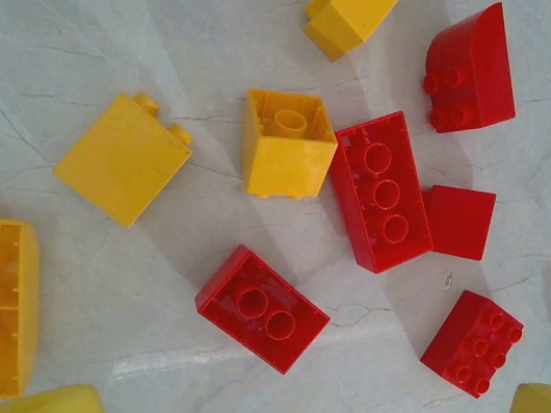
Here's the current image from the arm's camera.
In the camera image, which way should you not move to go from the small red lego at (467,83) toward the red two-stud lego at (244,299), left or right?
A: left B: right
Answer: B
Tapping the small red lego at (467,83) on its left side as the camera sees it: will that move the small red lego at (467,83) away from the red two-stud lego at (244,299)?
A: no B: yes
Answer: B
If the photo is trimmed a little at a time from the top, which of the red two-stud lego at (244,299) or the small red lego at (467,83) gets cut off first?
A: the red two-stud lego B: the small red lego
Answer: B
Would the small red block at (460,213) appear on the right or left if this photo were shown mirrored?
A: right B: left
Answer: B
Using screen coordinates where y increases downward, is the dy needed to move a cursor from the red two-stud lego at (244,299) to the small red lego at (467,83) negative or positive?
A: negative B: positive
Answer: A
